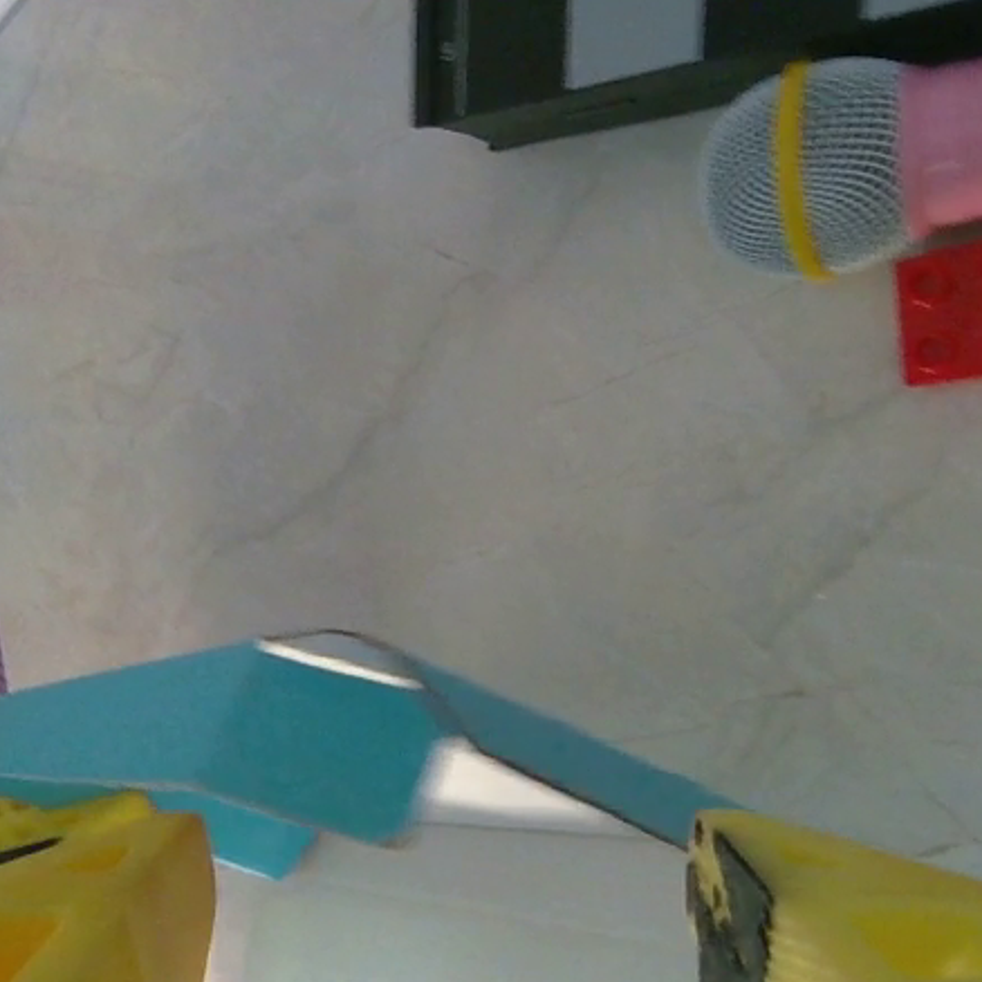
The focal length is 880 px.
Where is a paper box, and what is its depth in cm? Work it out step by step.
Pixel: (301, 736)
Edges: (332, 632), (347, 835)
Size in pixels = sqrt((347 - 332)^2 + (835 - 632)^2) = 204 px
Physical size: about 3.1 cm
Depth = focal length * physical size / size in pixels = 880 * 3.1 / 204 = 13.4 cm
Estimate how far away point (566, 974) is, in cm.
34.0
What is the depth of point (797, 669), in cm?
26.4
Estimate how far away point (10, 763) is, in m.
0.239
